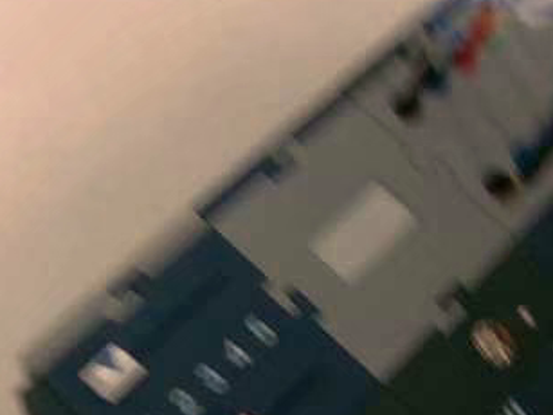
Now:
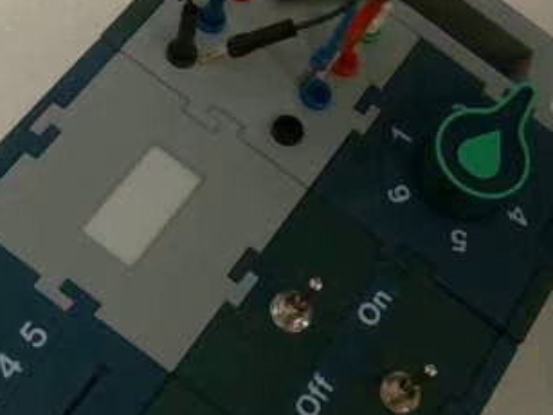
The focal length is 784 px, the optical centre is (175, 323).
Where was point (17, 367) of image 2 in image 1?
[243, 355]
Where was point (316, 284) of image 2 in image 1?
[526, 315]
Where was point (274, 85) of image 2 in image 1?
[490, 145]
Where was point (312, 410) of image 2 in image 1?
out of view
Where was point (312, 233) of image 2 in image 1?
[517, 276]
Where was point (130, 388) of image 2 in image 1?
[342, 390]
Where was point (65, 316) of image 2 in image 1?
[289, 318]
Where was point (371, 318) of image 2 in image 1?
out of view
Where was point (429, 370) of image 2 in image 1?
out of view
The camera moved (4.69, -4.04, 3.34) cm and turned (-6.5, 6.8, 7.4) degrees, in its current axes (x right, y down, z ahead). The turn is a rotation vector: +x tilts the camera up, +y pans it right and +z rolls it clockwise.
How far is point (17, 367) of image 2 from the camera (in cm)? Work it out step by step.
Match in image 1: (243, 355)
Lens distortion: small
Corrected for the turn = (243, 355) rotated by (6.5, -6.8, -7.4) degrees = (148, 263)
Disparity in x = 148 - 17 = 131 px
Pixels from centre = 148 - 175 = -27 px
Depth = (focal length · move right - pixels from centre · move ahead) / disparity = (784 · 4.69 - (-27) · 3.34) / 131 = (3676.96 - (-90.18)) / 131 = 3767.14 / 131 = 28.8 cm
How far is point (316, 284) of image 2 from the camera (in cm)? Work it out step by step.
Match in image 1: (526, 315)
Lens distortion: small
Corrected for the turn = (526, 315) rotated by (6.5, -6.8, -7.4) degrees = (413, 190)
Disparity in x = 413 - 316 = 97 px
Pixels from centre = 413 - 175 = 238 px
Depth = (focal length · move right - pixels from centre · move ahead) / disparity = (784 · 4.69 - 238 · 3.34) / 97 = (3676.96 - 794.92) / 97 = 2882.04 / 97 = 29.7 cm
